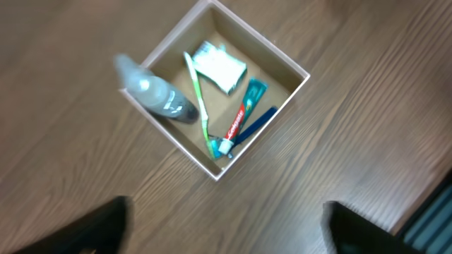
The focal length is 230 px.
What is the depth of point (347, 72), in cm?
40.2
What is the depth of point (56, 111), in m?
0.44
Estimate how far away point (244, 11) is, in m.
0.43
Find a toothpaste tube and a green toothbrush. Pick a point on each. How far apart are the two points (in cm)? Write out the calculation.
Toothpaste tube: at (256, 89), depth ~ 40.1 cm
Green toothbrush: at (205, 117), depth ~ 40.1 cm
Offset across the image ~ 10.3 cm
Depth offset = 40.1 - 40.1 = 0.0 cm
Total distance = sqrt(offset across the image**2 + depth offset**2) = sqrt(10.3**2 + 0.0**2) = 10.3 cm
